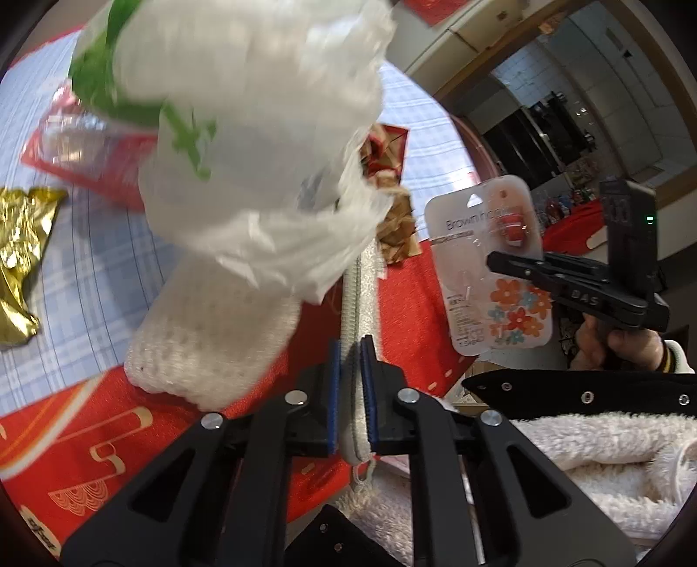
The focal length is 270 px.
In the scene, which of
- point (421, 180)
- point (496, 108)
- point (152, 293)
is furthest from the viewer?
point (496, 108)

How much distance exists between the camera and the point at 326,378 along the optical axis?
8.8 centimetres

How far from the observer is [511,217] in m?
0.197

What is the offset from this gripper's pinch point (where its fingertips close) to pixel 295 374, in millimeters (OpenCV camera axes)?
(-39, 34, 54)

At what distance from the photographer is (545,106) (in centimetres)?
214.9

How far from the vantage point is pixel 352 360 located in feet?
0.364

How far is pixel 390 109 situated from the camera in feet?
1.207

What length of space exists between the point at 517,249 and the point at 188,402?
28.2cm

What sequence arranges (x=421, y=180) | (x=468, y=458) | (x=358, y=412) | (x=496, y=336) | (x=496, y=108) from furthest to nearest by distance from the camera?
1. (x=496, y=108)
2. (x=421, y=180)
3. (x=496, y=336)
4. (x=358, y=412)
5. (x=468, y=458)

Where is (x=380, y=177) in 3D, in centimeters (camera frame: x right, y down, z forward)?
(2.8, -9.0, 22.3)

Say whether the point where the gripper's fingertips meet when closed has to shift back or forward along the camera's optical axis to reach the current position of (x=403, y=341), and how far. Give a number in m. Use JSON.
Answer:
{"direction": "forward", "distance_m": 0.112}

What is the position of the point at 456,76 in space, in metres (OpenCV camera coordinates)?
(0.803, -1.506, 1.447)

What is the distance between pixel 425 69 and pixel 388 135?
5.281 ft

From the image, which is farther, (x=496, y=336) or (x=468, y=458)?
(x=496, y=336)

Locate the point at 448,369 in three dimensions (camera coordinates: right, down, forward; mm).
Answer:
(107, 96, 262)

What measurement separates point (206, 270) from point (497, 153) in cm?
357.8

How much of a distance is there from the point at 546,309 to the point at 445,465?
0.209 meters

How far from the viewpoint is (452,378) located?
0.260 meters

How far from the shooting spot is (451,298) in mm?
254

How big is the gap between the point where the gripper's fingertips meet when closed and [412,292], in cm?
15.1

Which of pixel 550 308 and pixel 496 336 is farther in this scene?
pixel 496 336

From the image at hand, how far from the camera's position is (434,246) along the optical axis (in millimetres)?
252

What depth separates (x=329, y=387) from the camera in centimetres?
8.3

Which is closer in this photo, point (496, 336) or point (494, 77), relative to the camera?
point (496, 336)

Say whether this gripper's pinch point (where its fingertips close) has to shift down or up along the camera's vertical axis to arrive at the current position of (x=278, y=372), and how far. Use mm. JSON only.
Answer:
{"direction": "down", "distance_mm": 31}

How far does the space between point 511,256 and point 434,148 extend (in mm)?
247

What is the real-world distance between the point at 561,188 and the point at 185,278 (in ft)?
11.455
